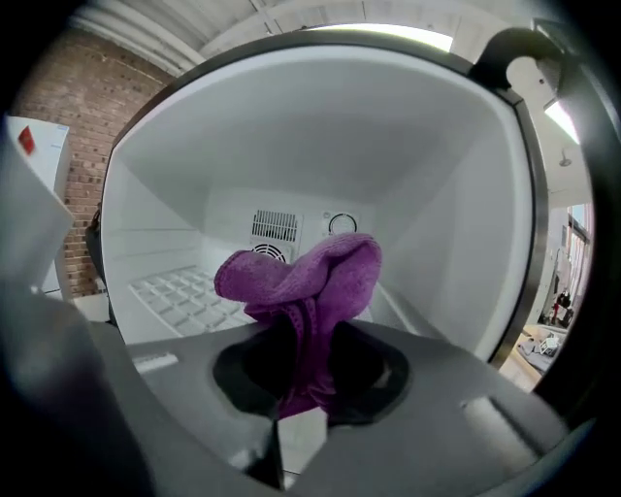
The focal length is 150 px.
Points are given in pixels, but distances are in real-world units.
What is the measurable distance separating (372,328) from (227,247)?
27.7 centimetres

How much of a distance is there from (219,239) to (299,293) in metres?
0.257

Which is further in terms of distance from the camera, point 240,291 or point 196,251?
point 196,251

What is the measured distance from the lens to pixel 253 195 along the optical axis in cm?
23.5

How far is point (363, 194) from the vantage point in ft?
0.667

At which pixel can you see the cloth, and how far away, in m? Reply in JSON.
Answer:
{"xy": [309, 278], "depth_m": 0.081}

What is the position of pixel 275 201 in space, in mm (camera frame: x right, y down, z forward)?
(-66, -74, 230)

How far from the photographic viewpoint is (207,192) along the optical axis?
251 mm

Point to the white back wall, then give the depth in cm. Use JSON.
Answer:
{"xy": [292, 204], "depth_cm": 22.7}

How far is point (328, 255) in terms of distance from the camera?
0.089m

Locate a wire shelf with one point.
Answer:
(189, 296)

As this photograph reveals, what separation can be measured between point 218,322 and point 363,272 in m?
0.158

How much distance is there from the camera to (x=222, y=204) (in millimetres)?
251

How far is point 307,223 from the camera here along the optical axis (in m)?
0.227

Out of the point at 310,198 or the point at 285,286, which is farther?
the point at 310,198

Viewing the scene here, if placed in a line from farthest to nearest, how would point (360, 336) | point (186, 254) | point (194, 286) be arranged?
point (186, 254) > point (194, 286) > point (360, 336)

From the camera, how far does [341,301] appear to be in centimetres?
8.5

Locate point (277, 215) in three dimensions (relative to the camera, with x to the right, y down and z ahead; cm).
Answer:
(-6.1, -4.9, 23.3)

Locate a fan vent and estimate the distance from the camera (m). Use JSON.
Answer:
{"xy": [276, 224], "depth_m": 0.235}

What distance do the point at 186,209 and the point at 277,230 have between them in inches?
7.44

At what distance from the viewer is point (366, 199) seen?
0.206 meters
